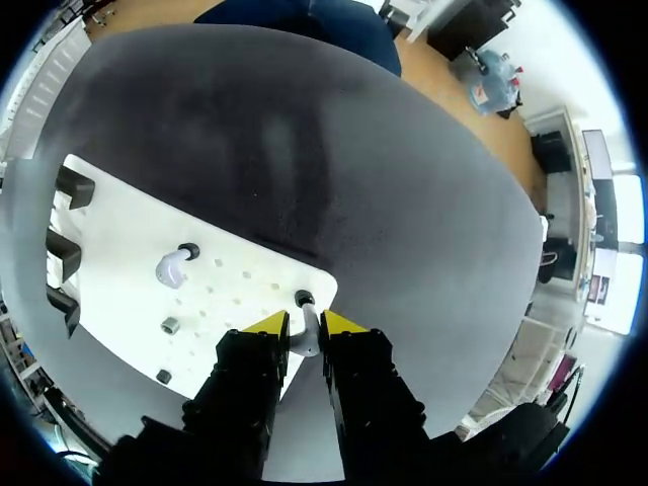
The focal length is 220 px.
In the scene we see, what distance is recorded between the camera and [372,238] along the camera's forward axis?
152mm

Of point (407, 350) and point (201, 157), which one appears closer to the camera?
point (201, 157)

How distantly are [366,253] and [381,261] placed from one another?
0.015 metres

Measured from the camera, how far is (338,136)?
5.70 inches

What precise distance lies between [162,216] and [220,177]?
0.049 m

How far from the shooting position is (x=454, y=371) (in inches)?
7.21

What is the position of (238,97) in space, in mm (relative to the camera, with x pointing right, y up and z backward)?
(-56, 105, -131)

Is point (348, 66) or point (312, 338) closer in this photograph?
point (312, 338)

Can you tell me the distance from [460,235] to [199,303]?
22.5 centimetres

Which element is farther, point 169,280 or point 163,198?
point 163,198

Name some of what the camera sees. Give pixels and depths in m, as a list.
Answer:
- black peg (302, 298): 0.131 m
- white earbud (309, 339): 0.103 m

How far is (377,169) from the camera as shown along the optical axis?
0.494ft

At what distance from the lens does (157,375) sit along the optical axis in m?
0.115

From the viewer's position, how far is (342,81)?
0.143 m

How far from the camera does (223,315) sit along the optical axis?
13.1 centimetres

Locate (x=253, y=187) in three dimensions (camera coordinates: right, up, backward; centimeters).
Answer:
(-3.9, 3.2, -13.7)

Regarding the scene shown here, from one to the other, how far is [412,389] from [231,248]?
0.761 ft

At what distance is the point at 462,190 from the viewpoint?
0.547 ft
